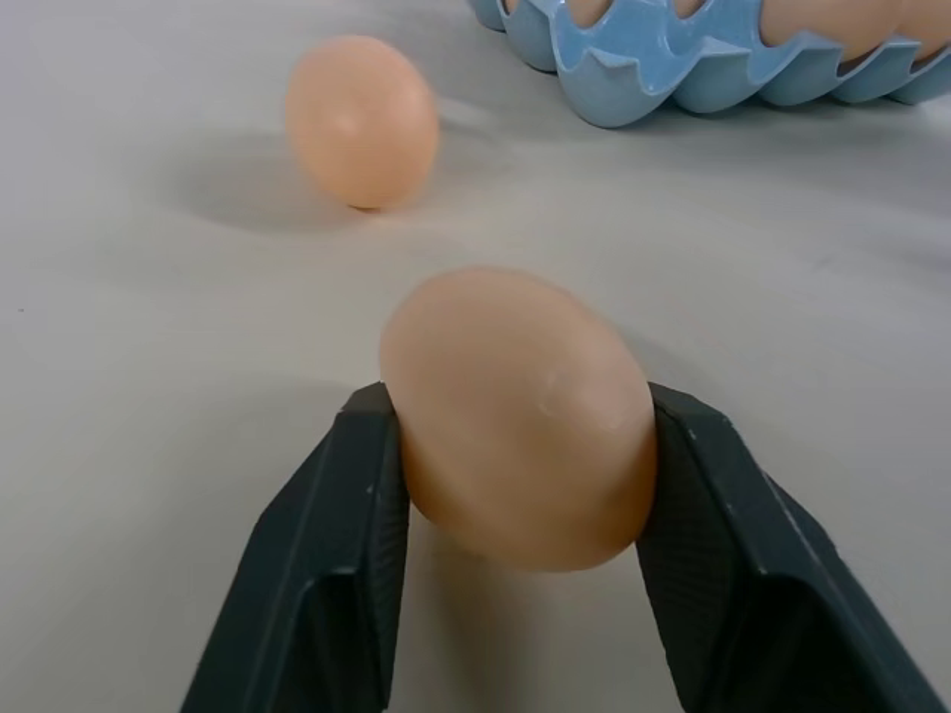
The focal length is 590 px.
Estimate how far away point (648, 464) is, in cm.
7.9
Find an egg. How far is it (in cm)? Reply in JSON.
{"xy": [523, 404], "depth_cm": 7.5}
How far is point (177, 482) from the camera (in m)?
0.094
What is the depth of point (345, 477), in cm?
7.0
